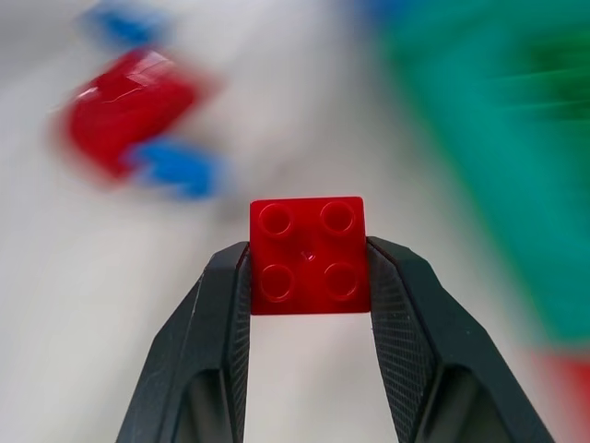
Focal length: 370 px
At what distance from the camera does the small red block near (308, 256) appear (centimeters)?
9.4 centimeters

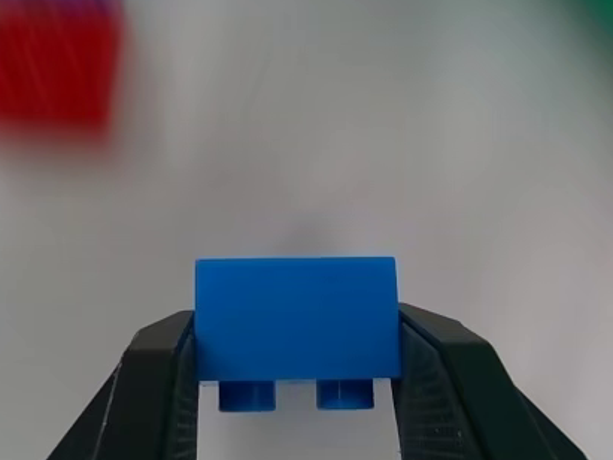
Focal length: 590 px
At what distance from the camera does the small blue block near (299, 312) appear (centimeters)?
9.0 centimeters

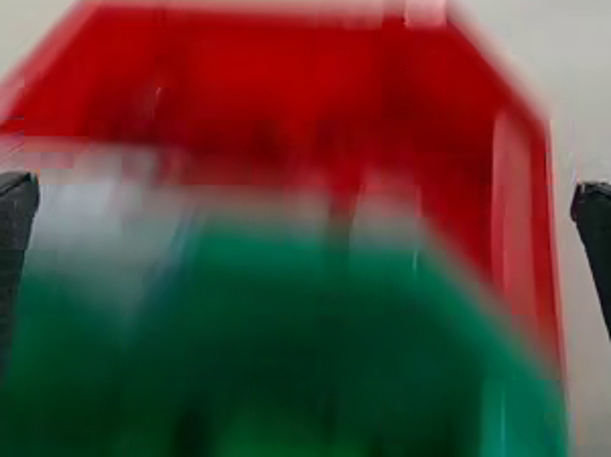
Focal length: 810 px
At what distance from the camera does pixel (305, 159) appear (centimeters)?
30.3 centimeters

